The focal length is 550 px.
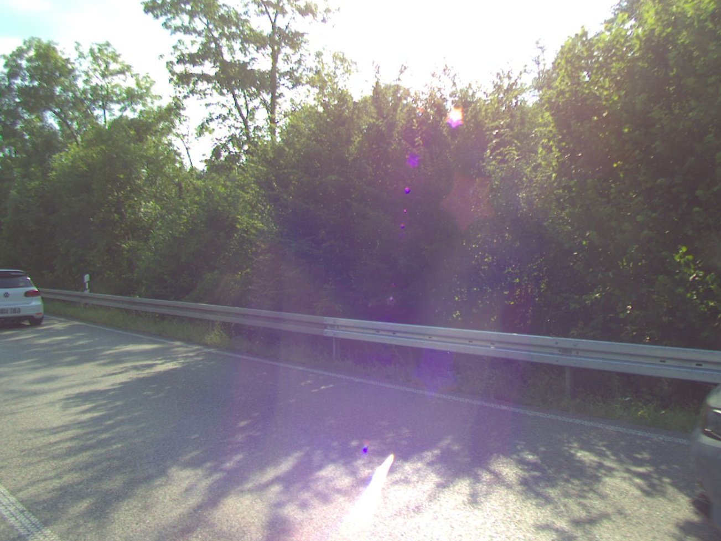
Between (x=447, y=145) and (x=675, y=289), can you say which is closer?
(x=675, y=289)

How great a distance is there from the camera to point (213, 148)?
21.9 meters

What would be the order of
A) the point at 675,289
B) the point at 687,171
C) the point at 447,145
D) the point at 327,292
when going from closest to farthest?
the point at 687,171
the point at 675,289
the point at 447,145
the point at 327,292

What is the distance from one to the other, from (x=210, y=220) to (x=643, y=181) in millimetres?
11441

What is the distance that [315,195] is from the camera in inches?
432

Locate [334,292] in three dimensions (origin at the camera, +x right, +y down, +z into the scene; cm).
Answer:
(-47, 38, 1020)

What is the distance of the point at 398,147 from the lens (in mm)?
9202

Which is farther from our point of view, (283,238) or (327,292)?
(283,238)

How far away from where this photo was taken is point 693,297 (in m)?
5.79

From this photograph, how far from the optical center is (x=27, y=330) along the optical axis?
44.4 feet

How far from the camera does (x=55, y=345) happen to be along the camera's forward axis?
11054mm

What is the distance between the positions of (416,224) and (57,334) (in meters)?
8.80

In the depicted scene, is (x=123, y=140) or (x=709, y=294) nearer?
(x=709, y=294)

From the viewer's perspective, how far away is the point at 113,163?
62.9ft

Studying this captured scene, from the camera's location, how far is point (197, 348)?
10494mm

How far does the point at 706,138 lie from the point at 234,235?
12.0m

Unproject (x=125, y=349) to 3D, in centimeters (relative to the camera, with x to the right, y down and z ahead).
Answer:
(-425, 140, 1032)

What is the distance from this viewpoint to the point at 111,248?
19631mm

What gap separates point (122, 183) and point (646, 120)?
19616 mm

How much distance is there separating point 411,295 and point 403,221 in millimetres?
1352

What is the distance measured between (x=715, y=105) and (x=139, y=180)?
61.7ft

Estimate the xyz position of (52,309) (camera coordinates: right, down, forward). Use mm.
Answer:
(-7243, 887, 13484)

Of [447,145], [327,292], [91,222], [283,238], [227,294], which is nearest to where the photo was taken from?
[447,145]
